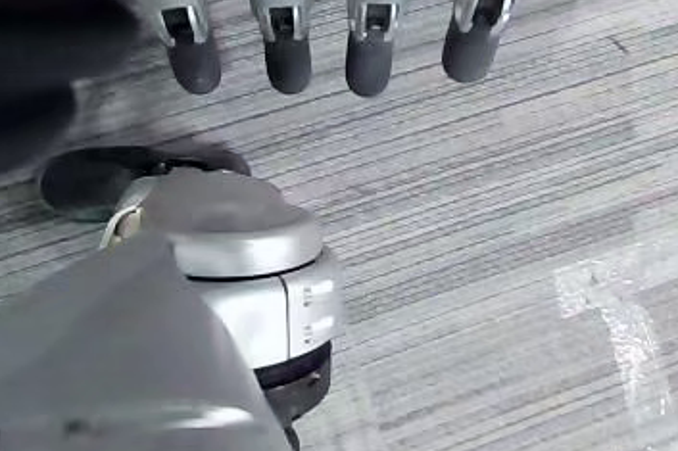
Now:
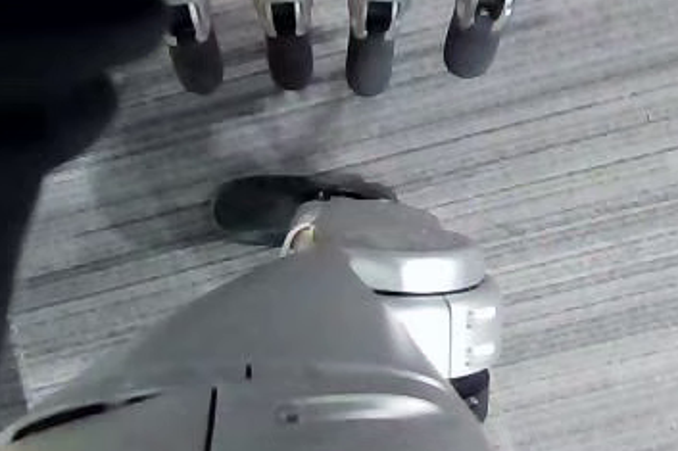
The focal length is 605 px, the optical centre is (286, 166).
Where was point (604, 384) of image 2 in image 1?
[451, 329]
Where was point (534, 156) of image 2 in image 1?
[383, 117]
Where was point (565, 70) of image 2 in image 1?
[409, 30]
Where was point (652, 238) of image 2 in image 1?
[490, 191]
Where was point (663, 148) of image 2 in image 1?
[499, 105]
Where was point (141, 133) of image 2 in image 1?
out of view
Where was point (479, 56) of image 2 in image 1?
on the gripper
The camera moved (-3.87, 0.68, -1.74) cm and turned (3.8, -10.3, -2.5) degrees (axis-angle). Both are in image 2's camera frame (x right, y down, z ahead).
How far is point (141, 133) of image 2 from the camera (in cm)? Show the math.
Same point in image 1: out of view, so can't triangulate
Depth ≈ 59.0 cm
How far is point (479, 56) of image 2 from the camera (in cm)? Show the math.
Same point in image 1: it moves with the camera, so can't triangulate
Depth ≈ 22.8 cm
